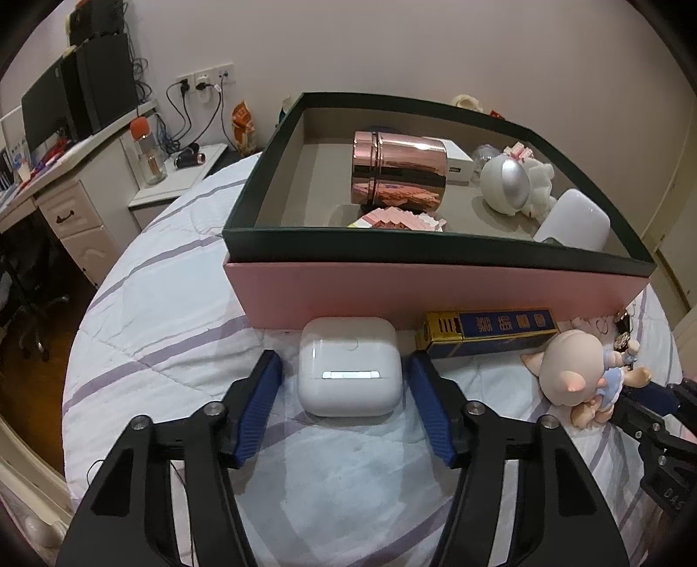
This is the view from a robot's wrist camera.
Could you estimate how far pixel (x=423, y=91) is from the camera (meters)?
Looks like 0.811m.
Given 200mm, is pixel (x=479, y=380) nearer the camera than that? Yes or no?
Yes
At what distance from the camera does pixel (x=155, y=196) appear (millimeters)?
Pixel (x=155, y=196) sits about 706mm away.
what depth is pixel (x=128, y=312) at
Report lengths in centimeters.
Its depth is about 12.2cm.
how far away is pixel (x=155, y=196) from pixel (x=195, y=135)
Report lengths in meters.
The distance is about 0.370m.
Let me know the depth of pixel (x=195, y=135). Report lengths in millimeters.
Looks like 873mm.
